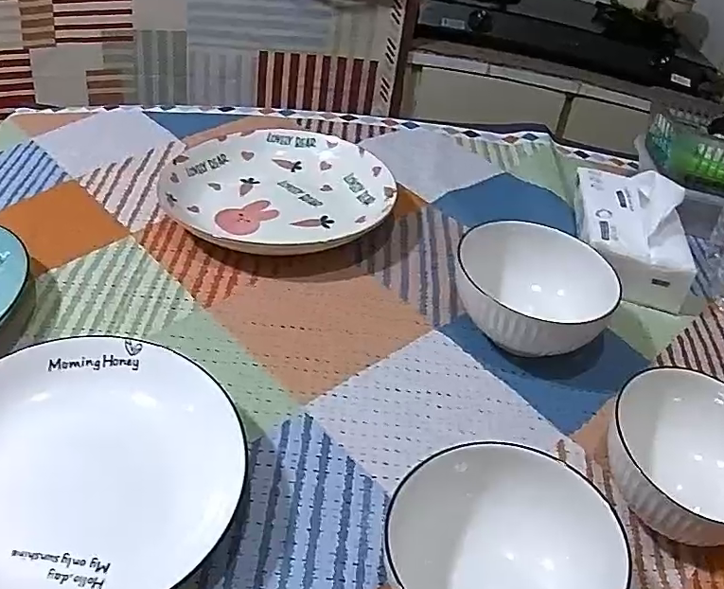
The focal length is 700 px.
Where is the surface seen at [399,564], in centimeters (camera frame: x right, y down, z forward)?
(1.9, 12.6, 31.5)

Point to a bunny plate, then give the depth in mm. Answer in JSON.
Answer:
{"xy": [279, 190], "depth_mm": 640}

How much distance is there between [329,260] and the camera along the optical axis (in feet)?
1.876

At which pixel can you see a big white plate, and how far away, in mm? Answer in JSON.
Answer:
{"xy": [70, 483], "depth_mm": 372}

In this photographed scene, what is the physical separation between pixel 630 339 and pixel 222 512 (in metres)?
0.356

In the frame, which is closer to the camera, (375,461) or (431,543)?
(431,543)

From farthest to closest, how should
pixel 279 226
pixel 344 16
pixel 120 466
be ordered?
pixel 344 16 → pixel 279 226 → pixel 120 466

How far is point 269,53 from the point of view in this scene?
4.781ft

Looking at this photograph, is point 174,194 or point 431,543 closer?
point 431,543

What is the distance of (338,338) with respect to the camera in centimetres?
50.0

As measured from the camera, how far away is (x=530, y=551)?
0.357 m

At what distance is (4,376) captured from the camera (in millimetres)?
405

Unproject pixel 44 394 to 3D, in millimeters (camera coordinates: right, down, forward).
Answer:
(-200, 57, 413)

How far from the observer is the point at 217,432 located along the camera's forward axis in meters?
0.391

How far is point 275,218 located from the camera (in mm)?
602

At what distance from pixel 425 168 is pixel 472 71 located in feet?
2.804

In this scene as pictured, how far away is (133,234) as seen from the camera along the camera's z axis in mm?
581

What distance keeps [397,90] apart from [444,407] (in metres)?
1.173

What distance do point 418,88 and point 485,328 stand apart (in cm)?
112.7
